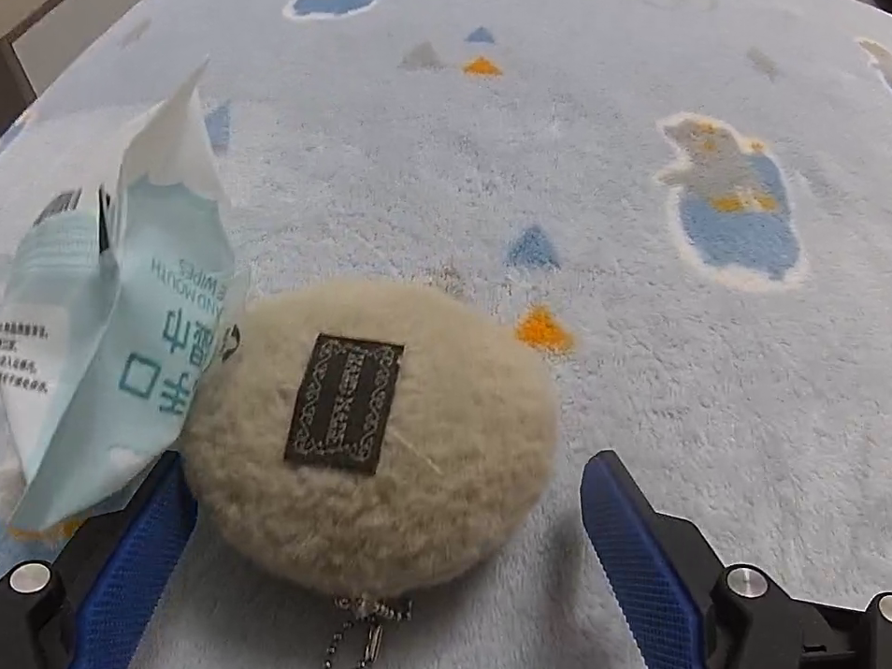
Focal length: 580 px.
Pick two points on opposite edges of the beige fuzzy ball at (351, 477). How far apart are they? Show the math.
Real size ≈ 6.1 cm
Endpoints: (297, 583), (445, 295)
Size in pixels = √((445 - 297)² + (583 - 295)²) = 324 px
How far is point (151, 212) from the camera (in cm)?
7.9
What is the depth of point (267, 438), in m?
0.095
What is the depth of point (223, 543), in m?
0.125
